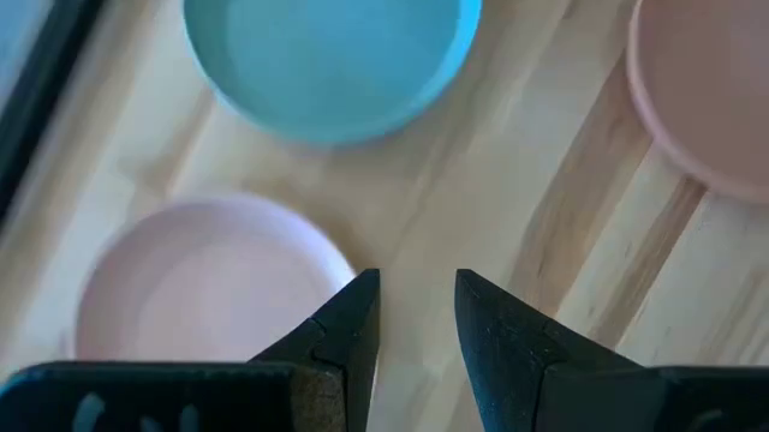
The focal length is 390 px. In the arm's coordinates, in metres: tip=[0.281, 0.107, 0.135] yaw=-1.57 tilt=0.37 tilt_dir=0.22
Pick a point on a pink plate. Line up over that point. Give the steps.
Pink plate: at (220, 271)
Spot straight below the gripper: (422, 250)
Gap right in the image ≈ -0.138 m
Gap up in the image ≈ -0.014 m
Image right, in the arm's axes = (cos(yaw), sin(yaw)) = (cos(-1.57), sin(-1.57)) = (0.001, -1.000)
Image up, in the arm's axes = (-sin(yaw), cos(yaw)) = (1.000, 0.001)
Move = gap right * image right + gap up * image up = -0.138 * (0.001, -1.000) + (-0.014) * (1.000, 0.001) = (-0.014, 0.138) m
Goal = tip + move = (0.281, 0.107) + (-0.014, 0.138) = (0.267, 0.245) m
Distance to move = sqrt((-0.014)^2 + 0.138^2) = 0.139 m
Lined up before moving (within 0.02 m)? 0.139 >= 0.02, so no
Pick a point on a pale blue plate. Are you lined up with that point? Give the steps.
Pale blue plate: at (329, 67)
Spot straight below the gripper: (422, 250)
Gap right in the image ≈ -0.060 m
Gap up in the image ≈ 0.121 m
Image right, in the arm's axes = (cos(yaw), sin(yaw)) = (cos(-1.57), sin(-1.57)) = (0.001, -1.000)
Image up, in the arm's axes = (-sin(yaw), cos(yaw)) = (1.000, 0.001)
Move = gap right * image right + gap up * image up = -0.060 * (0.001, -1.000) + 0.121 * (1.000, 0.001) = (0.121, 0.060) m
Goal = tip + move = (0.281, 0.107) + (0.121, 0.060) = (0.402, 0.167) m
Distance to move = sqrt(0.121^2 + 0.060^2) = 0.135 m
Lined up (within 0.02 m)? 0.135 >= 0.02, so no
